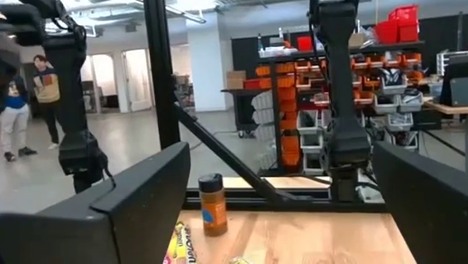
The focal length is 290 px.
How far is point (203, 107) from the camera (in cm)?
528.5
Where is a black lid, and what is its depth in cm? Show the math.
Location: (209, 181)
Edge pixels: (198, 183), (222, 183)
Size in the image = 222 - 198 = 24 px
True size: about 4.2 cm
Depth = focal length * true size / size in the image = 290 * 4.2 / 24 = 50.8 cm
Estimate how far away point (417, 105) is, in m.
1.983
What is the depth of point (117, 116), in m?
5.091
